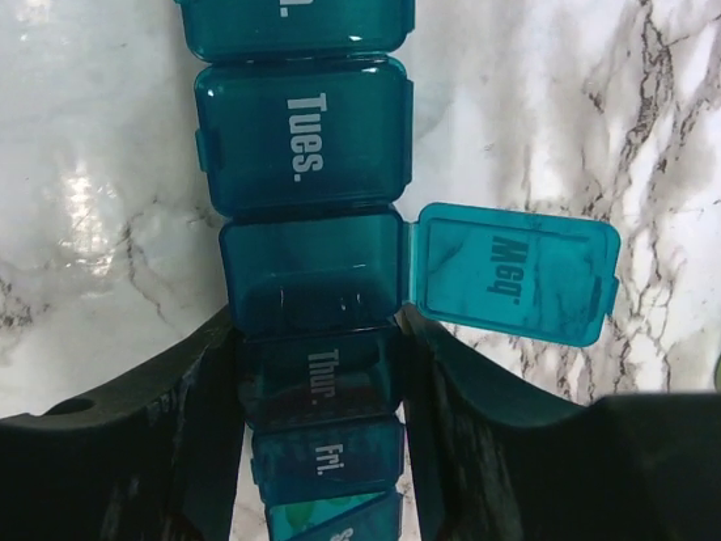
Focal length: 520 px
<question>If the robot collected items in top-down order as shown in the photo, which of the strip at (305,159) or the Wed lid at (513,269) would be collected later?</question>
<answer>the Wed lid</answer>
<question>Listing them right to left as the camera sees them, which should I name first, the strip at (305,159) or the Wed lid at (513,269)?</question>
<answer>the Wed lid</answer>
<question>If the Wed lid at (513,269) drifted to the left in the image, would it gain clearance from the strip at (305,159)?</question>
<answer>no</answer>
